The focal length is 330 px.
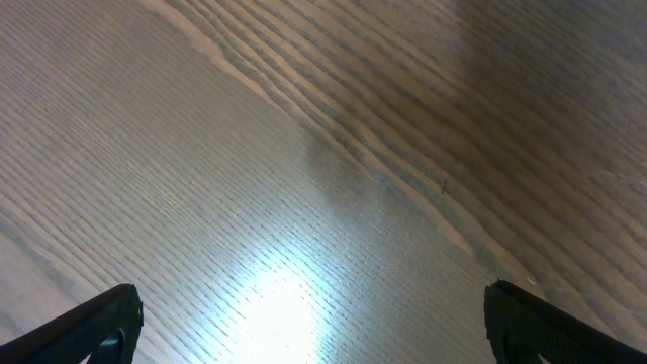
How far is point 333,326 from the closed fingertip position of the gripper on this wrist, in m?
0.127

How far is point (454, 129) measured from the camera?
19.8 centimetres

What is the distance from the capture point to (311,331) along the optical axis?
21.0cm

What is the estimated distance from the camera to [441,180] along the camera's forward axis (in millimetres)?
199

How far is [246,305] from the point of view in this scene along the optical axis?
214 millimetres

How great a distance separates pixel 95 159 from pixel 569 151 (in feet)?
0.996

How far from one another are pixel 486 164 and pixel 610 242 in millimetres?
83

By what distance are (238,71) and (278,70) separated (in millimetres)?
27

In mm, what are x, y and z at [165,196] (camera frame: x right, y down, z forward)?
(-107, 9, 219)

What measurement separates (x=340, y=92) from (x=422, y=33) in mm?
61

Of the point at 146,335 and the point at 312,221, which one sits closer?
the point at 146,335

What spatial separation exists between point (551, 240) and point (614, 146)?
65mm

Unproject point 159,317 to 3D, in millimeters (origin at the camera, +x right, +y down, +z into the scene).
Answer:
(-113, 91, 220)

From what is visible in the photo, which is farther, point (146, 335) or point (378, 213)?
point (378, 213)

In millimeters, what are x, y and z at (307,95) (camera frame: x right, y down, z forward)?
(-11, -55, 207)

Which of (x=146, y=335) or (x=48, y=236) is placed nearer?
(x=146, y=335)

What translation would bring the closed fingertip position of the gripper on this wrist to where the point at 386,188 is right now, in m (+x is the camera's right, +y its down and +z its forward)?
(0.039, -0.030, 0.108)

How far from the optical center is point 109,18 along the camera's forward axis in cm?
22.1

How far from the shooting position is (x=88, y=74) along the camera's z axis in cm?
22.3

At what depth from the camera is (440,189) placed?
0.655 feet

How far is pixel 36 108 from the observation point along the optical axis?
22.8cm

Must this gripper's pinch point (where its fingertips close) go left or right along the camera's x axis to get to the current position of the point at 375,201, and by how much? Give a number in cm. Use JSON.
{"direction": "right", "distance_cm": 3.2}

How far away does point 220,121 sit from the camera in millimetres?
214

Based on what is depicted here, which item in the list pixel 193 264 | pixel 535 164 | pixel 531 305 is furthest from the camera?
pixel 193 264

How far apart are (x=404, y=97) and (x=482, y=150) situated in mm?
56

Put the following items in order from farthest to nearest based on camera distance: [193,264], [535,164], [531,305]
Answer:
[193,264], [535,164], [531,305]

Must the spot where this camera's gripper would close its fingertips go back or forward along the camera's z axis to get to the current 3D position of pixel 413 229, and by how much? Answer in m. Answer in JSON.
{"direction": "forward", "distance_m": 0.107}
